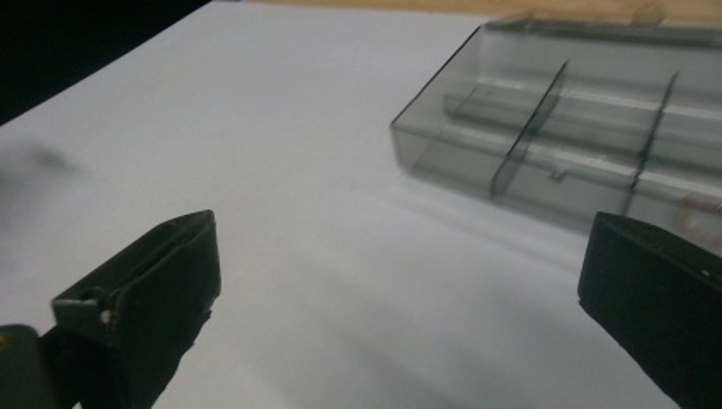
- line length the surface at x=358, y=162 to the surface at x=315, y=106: 3.6 inches
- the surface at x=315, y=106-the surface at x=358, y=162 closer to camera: The surface at x=358, y=162
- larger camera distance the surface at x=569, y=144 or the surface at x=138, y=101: The surface at x=138, y=101
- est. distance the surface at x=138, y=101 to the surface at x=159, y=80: 1.6 inches
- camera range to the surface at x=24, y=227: 11.9 inches
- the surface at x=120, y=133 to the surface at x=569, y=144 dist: 15.8 inches
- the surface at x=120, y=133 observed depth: 14.6 inches
